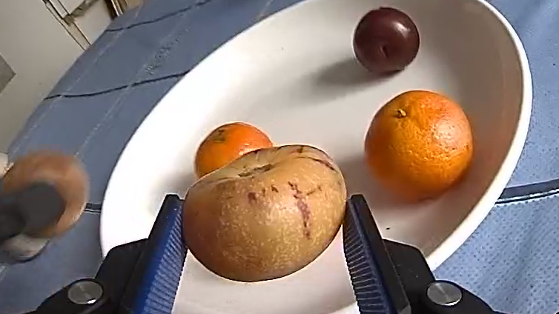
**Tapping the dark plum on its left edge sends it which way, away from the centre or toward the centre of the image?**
away from the centre

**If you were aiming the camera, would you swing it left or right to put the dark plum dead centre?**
right

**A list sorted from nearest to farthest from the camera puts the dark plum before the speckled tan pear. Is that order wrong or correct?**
wrong

